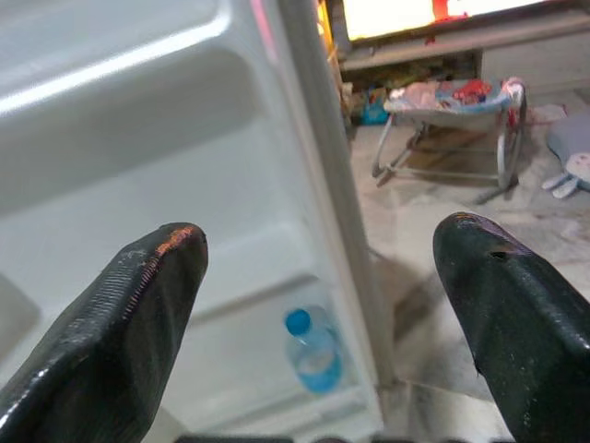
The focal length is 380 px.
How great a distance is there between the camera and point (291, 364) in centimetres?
46.3

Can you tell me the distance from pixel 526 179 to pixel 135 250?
4.898 ft

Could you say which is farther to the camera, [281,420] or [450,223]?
[281,420]

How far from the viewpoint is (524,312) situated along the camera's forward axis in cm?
6.6

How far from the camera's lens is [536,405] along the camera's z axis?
6.5cm

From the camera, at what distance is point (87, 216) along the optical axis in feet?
1.05

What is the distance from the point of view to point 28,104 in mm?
234

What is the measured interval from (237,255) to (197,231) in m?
0.26

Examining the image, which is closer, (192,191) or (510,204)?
(192,191)

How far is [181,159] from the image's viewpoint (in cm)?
30.3

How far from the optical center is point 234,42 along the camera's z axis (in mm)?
228

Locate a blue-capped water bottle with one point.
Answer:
(311,351)

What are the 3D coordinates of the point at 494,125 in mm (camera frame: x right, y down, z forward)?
(619, -300, 1161)

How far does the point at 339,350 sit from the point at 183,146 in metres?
0.29

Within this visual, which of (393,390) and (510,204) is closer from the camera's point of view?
(393,390)

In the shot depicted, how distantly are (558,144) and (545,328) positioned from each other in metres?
1.58

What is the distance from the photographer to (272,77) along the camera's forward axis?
0.22m

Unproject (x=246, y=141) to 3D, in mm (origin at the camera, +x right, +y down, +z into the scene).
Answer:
(-41, -65, 302)
